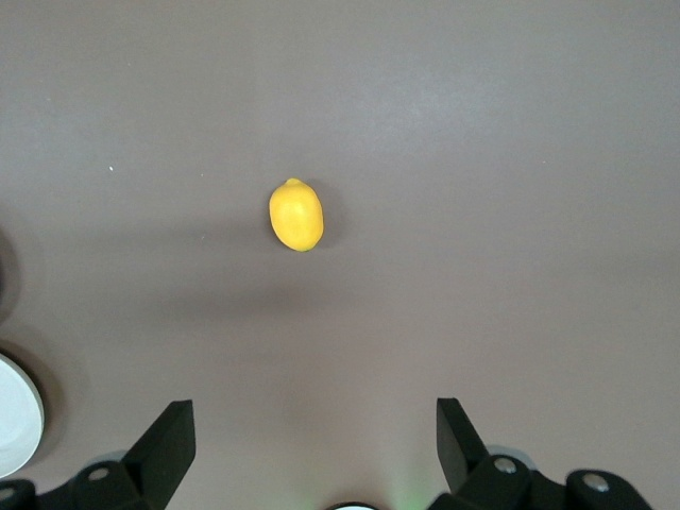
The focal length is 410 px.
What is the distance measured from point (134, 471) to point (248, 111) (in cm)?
47.2

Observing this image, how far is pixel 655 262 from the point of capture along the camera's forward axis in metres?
0.557

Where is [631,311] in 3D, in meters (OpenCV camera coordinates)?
(0.408, 0.078, 0.575)

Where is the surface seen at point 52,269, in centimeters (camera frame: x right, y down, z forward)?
(-40.1, 1.8, 56.2)

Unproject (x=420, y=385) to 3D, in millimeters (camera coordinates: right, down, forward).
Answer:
(114, 189, 603)

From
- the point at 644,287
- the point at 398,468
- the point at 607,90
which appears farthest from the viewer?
the point at 398,468

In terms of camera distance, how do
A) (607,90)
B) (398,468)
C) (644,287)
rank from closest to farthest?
(607,90) < (644,287) < (398,468)

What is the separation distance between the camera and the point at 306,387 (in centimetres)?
60.4

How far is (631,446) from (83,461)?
33.48 inches

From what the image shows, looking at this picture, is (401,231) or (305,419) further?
(305,419)

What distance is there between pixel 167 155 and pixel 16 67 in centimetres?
20.5

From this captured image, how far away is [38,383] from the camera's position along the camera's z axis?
23.75 inches

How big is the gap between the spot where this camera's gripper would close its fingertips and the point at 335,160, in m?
0.407

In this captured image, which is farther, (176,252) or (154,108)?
(176,252)

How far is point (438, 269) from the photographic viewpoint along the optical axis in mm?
561

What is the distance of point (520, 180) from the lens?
53.2cm

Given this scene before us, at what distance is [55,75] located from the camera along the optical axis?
1.653ft

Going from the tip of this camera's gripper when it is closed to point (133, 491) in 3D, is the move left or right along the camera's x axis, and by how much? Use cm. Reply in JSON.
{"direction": "left", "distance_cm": 3.9}

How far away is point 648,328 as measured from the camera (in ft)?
1.905

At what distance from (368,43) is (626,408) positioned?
63.8cm

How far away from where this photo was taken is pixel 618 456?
24.83 inches

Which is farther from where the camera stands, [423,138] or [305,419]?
[305,419]

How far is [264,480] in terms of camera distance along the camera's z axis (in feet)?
2.112

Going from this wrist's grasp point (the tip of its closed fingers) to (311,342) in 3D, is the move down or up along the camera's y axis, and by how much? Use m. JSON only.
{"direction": "down", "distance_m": 0.063}

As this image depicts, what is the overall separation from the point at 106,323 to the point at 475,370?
53.4 cm

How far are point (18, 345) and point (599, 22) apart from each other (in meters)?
0.884

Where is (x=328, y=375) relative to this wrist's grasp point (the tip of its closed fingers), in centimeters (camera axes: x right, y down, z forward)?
(-0.9, 11.4, 43.6)
